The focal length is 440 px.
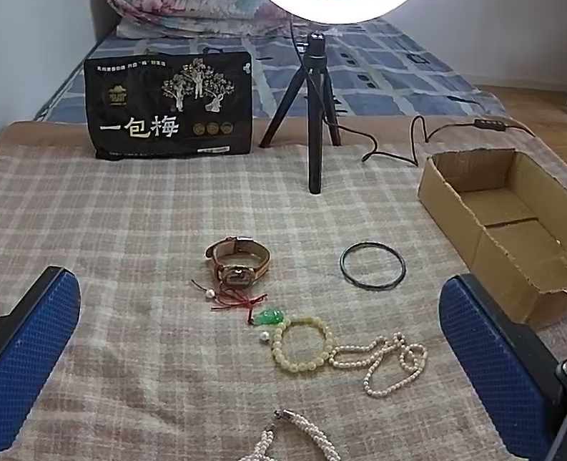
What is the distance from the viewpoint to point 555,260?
0.462 m

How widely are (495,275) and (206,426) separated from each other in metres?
0.302

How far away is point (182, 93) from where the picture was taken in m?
0.568

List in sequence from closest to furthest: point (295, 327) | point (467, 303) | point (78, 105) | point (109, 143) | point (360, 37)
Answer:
1. point (467, 303)
2. point (295, 327)
3. point (109, 143)
4. point (78, 105)
5. point (360, 37)

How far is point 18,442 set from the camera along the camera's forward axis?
268mm

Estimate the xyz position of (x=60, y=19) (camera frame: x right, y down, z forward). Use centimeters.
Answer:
(-50.1, -45.5, 81.1)

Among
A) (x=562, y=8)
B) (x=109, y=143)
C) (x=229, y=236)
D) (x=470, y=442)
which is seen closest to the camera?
(x=470, y=442)

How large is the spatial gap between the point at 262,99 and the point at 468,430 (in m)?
0.701

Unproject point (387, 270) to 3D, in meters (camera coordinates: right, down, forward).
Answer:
(0.111, 0.044, 0.463)

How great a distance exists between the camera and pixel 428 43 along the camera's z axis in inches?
69.76

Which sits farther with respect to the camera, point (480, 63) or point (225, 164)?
point (480, 63)

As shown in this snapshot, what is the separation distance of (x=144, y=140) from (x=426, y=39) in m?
1.610

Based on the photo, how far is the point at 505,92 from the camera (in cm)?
188.9

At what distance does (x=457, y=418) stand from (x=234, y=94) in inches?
18.99

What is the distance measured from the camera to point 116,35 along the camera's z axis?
116.1 centimetres

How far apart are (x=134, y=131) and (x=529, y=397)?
1.929ft

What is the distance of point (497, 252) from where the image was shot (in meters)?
0.402

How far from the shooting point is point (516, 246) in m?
0.490

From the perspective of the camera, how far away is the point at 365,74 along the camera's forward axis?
3.312 feet

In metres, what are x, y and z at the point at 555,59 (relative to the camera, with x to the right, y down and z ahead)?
(1.460, -0.819, 1.880)

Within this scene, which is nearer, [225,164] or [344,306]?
[344,306]

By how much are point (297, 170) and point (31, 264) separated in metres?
0.366

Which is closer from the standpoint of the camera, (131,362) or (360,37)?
(131,362)
